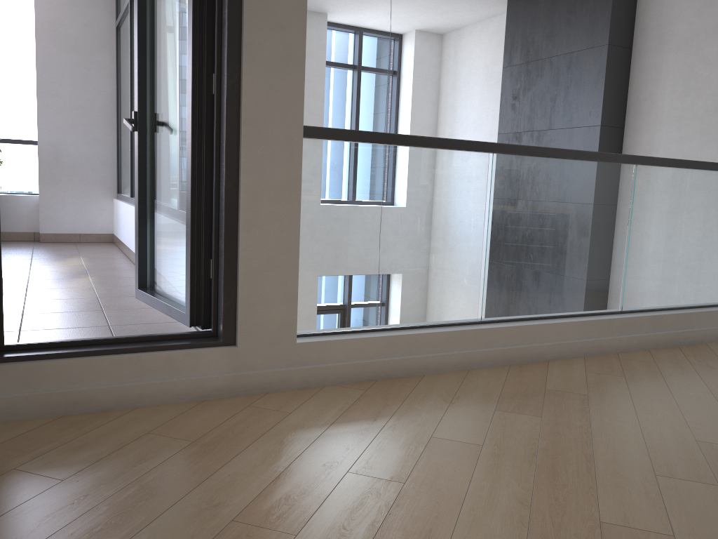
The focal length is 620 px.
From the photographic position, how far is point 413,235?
2901mm

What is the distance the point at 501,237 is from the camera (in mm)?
3135

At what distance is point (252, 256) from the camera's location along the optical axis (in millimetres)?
2472

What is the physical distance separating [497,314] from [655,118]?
3.56 metres

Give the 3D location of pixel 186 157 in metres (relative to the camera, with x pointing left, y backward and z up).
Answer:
(0.70, -2.54, 0.46)

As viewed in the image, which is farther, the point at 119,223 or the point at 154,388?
the point at 119,223

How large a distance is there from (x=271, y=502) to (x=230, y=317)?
3.15 feet

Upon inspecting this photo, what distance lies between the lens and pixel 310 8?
767cm

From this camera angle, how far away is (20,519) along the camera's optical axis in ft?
5.09

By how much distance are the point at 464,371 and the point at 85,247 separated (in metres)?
4.93

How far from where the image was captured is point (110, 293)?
406cm

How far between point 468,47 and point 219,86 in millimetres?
6417

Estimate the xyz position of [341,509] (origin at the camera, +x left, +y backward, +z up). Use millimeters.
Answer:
(46, -1667, -644)

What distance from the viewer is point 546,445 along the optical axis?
216cm

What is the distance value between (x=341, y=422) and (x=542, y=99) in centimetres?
521

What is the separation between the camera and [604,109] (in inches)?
229

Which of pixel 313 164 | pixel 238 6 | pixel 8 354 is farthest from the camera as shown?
pixel 313 164

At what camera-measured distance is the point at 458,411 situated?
2448mm

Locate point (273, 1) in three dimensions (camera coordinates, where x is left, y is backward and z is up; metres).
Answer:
(0.32, -2.37, 1.02)

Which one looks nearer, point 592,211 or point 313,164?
point 313,164

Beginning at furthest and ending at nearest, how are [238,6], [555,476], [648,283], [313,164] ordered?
1. [648,283]
2. [313,164]
3. [238,6]
4. [555,476]

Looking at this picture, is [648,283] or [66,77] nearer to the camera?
[648,283]

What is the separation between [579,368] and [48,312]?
2.84 meters
